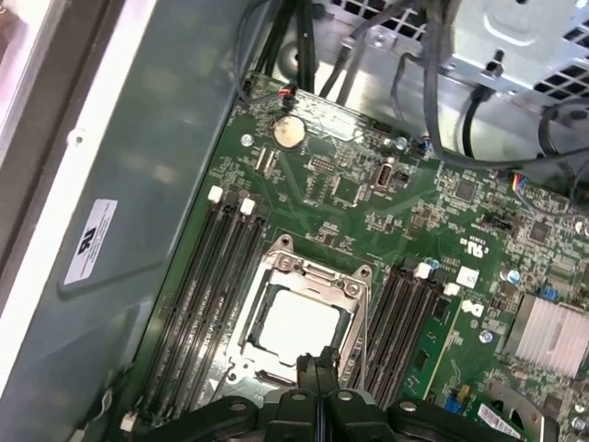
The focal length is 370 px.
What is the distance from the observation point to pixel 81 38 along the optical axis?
84 mm

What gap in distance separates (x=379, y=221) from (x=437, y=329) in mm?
76

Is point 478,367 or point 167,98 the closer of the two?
point 167,98

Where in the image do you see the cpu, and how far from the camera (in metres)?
(298,323), 0.232 metres

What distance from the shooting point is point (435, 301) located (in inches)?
9.33

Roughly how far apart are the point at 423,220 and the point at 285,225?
0.301ft

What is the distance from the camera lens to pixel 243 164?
0.239m

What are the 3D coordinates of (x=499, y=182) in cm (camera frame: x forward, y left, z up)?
(24.6, -14.0, 2.9)

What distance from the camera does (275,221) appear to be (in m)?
0.240

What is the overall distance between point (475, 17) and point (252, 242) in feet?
0.547

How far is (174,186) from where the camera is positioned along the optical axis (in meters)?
0.192

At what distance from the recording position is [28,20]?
8.3 centimetres

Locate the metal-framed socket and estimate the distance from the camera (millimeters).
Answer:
[276, 267], 234 millimeters

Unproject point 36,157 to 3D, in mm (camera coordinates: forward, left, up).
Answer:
(83, 59, 16)

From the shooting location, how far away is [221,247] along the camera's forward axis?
234mm

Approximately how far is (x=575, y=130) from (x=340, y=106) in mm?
177

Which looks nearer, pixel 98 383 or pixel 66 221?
pixel 66 221

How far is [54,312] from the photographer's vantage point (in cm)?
11.9

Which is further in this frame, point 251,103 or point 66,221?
point 251,103
